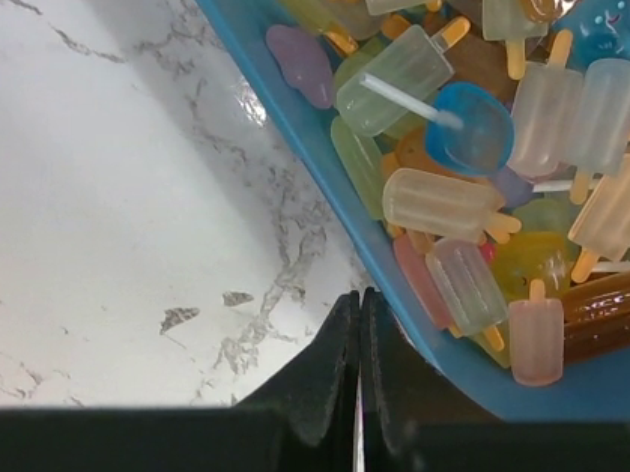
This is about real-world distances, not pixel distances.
A straight line from the spot at <290, 215> to the spot at <508, 349> would be three inches long.
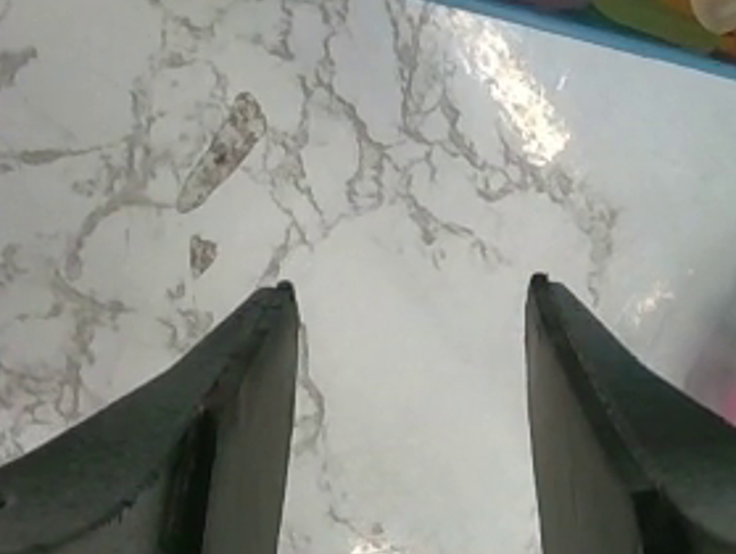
A straight line from the spot at <634, 333> to the spot at <6, 46> would be six inches long.
